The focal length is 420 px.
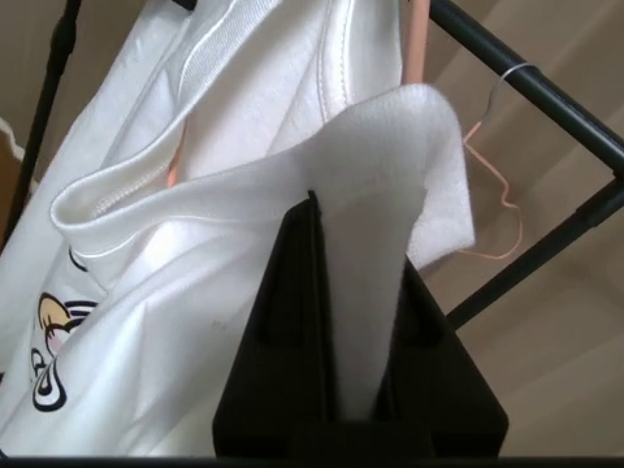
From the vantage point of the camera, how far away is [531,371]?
2.386 feet

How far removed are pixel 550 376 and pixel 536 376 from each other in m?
0.022

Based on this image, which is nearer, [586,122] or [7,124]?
[586,122]

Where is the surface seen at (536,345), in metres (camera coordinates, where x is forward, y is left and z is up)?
(0.712, -0.376, -0.187)

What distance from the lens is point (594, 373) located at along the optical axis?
2.213 feet

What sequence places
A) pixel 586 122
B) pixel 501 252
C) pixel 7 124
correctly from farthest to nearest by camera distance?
pixel 7 124, pixel 501 252, pixel 586 122

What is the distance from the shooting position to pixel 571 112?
0.373m

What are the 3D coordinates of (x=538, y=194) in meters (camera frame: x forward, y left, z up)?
(0.663, -0.354, 0.062)

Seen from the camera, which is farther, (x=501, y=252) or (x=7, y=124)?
(x=7, y=124)

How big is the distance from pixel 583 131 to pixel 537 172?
306mm

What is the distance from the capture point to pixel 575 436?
711 millimetres

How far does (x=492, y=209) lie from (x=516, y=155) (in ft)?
0.308

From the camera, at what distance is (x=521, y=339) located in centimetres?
72.4

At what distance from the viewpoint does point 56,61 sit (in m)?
0.812

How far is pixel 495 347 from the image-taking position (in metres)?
0.750

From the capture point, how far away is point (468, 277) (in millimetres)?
746

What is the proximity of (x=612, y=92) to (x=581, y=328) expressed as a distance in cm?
35.3

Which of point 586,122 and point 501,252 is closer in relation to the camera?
point 586,122

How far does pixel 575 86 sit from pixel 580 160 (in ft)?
0.348

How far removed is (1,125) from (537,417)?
1.754 m

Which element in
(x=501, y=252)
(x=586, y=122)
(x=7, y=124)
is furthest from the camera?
(x=7, y=124)

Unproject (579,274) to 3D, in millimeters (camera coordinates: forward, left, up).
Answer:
(653, -410, -63)

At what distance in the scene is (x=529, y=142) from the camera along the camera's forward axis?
654mm
